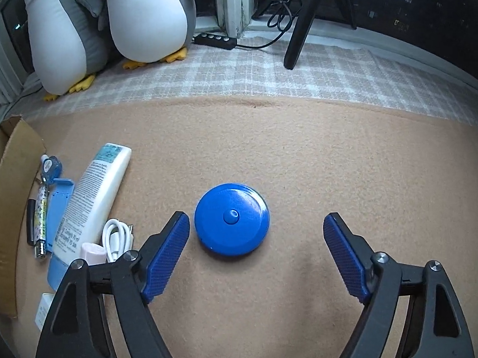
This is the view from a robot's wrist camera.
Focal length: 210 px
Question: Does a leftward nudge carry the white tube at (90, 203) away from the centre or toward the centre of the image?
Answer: away from the centre

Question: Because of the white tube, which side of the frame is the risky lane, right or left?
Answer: left

